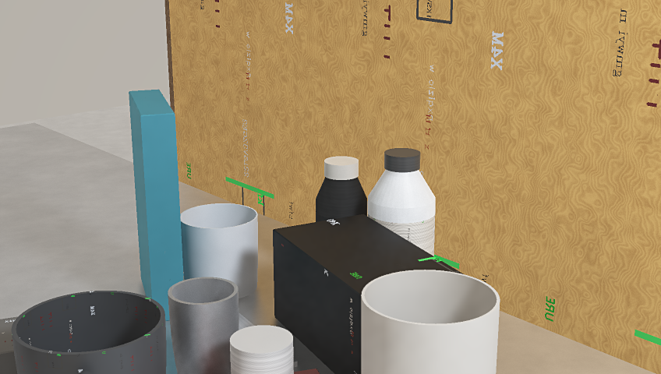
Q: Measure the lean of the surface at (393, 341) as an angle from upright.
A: 0 degrees.
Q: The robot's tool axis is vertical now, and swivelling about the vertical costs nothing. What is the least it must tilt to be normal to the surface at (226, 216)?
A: 89 degrees.
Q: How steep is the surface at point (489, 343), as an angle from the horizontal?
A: 90 degrees.
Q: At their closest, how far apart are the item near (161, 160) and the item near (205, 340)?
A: 8.9 cm.
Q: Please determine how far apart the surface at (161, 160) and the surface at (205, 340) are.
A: 16.5 cm.
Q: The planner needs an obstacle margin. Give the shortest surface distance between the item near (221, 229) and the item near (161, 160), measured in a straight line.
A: 0.7 cm.
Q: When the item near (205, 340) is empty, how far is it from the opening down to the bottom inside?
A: 6.6 cm.
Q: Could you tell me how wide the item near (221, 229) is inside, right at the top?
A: 6.6 cm.
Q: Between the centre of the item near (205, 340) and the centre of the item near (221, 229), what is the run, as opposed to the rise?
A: 17.7 cm.
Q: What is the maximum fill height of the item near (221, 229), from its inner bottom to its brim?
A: 6.0 cm.
